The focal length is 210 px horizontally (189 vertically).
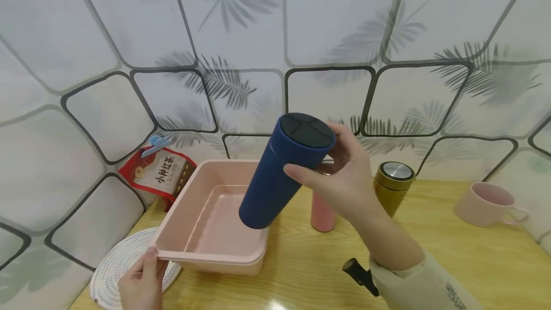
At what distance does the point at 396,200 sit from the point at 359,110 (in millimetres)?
241

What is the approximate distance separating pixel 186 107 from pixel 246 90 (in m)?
0.184

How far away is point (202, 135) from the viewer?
2.043 feet

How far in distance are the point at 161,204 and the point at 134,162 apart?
186 millimetres

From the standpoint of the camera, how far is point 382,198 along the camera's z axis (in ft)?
1.403

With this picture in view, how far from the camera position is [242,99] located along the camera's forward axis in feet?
1.688

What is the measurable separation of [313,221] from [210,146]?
39.1 cm

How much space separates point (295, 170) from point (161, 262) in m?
0.363

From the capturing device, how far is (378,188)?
423mm

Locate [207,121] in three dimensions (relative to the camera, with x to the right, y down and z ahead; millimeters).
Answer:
(-188, -104, 576)

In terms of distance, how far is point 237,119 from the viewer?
553mm

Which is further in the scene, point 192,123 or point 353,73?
point 192,123

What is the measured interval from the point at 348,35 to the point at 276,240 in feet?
1.680

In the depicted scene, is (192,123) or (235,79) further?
(192,123)

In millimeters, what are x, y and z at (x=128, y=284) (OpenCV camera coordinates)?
(-233, 228, 328)

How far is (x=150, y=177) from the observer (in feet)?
1.774

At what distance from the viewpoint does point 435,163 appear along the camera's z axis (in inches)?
23.39

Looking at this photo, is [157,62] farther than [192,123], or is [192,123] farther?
[192,123]

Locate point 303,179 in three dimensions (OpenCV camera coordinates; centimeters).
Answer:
(2.9, 2.7, 20.7)

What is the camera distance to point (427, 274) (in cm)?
22.3

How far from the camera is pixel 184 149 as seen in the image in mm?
674
